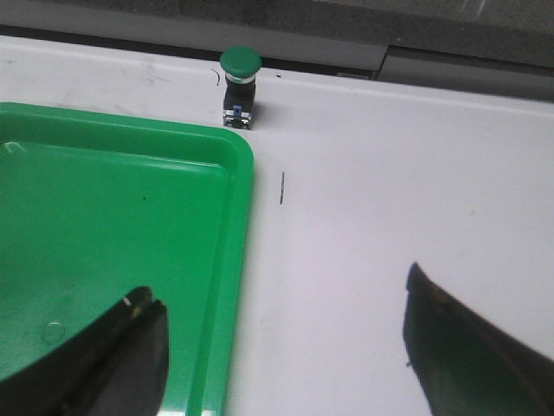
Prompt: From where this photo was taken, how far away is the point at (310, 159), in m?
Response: 0.433m

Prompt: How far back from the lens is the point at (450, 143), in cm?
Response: 46.5cm

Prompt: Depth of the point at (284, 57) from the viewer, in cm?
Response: 50.0cm

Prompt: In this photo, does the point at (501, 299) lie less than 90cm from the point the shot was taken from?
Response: yes

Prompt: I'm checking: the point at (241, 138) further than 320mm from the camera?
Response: yes

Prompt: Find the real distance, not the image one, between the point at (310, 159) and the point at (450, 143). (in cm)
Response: 15.9cm

